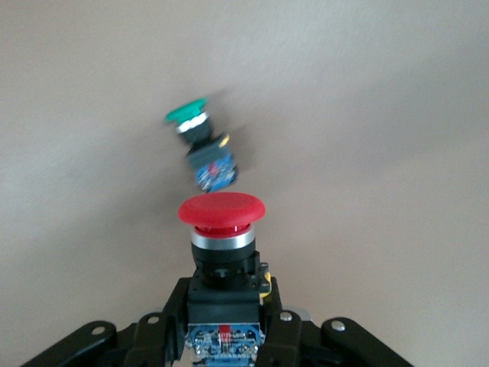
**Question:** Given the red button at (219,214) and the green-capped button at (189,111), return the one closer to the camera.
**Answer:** The red button

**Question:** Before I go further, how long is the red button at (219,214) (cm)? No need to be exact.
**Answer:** ~4 cm

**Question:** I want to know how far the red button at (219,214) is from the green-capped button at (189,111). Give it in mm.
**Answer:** ~147 mm

